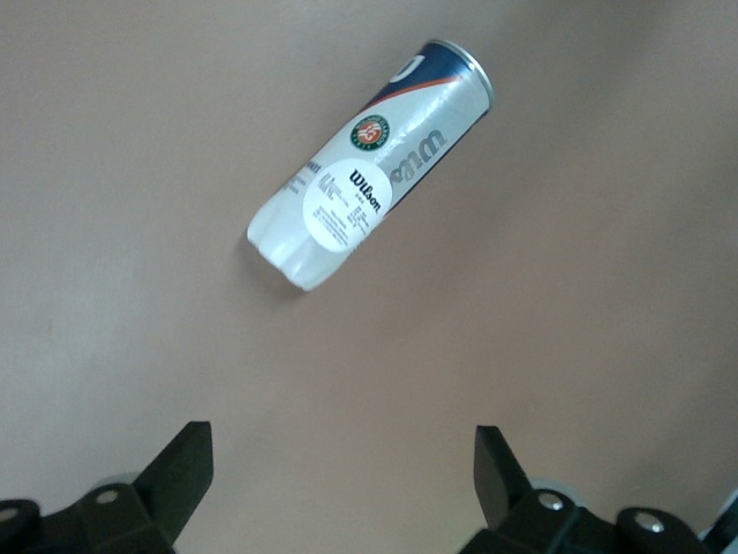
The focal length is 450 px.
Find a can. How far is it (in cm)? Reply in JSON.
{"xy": [308, 227], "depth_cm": 32.3}
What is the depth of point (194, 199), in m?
0.363
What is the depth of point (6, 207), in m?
0.327
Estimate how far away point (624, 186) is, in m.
0.483
